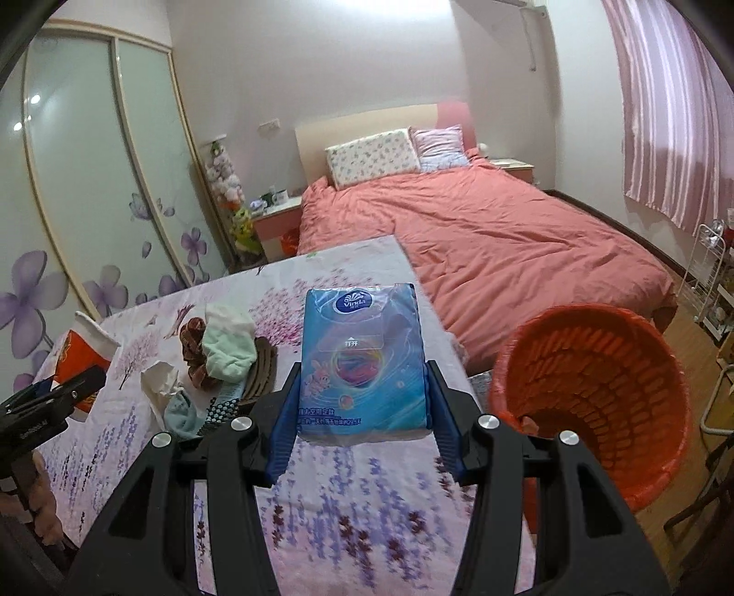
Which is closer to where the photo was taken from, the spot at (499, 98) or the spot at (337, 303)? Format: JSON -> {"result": "spot at (337, 303)"}
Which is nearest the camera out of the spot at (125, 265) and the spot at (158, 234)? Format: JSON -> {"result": "spot at (125, 265)"}
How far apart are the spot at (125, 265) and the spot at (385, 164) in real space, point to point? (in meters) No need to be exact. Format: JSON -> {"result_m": 1.9}
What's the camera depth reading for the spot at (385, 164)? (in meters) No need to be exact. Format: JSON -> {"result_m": 2.0}
